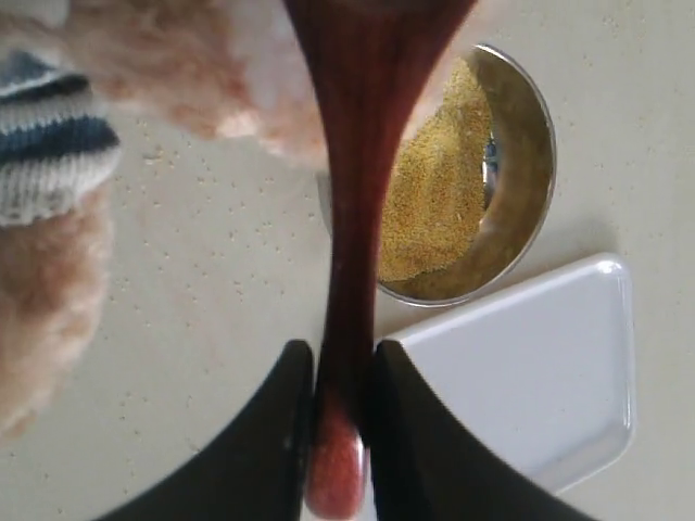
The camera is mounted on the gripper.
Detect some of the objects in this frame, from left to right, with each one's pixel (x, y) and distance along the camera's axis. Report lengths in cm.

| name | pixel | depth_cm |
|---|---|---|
| stainless steel bowl | [519, 181] | 31.2 |
| white plastic tray | [540, 369] | 42.4 |

